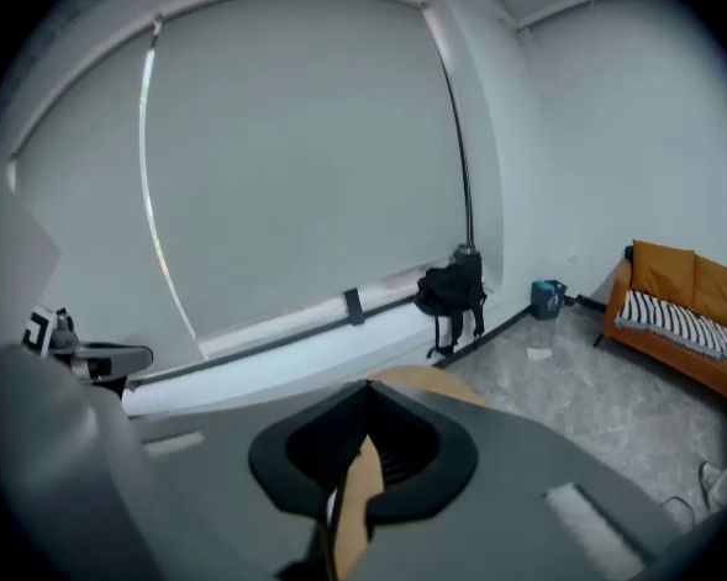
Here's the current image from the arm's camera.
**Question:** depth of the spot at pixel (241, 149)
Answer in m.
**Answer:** around 0.615 meters

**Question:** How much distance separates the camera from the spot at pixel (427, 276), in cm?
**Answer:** around 94.1 centimeters

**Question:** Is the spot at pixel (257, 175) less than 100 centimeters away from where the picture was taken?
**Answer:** yes

